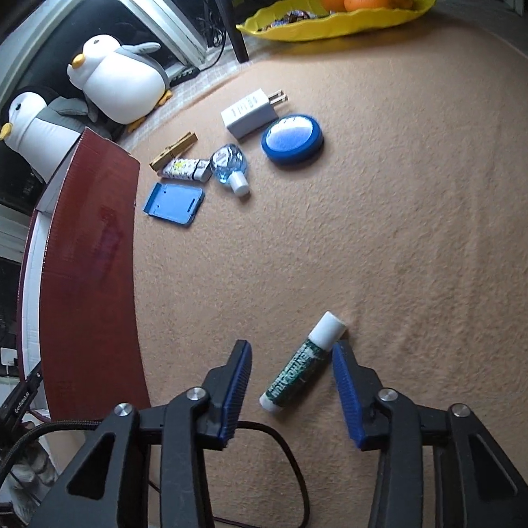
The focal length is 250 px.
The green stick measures 1.7 cm across.
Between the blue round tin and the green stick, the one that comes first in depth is the green stick.
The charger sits 18.4 cm from the camera.
